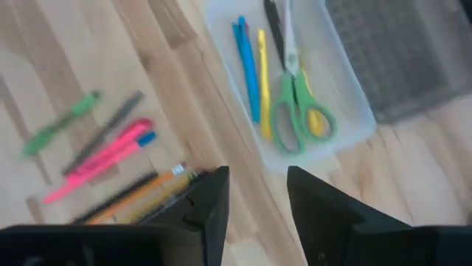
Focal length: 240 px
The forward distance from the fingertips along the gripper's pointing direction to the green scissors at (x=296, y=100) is 19.4cm.
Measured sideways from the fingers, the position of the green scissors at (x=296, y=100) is 6.2cm to the right.
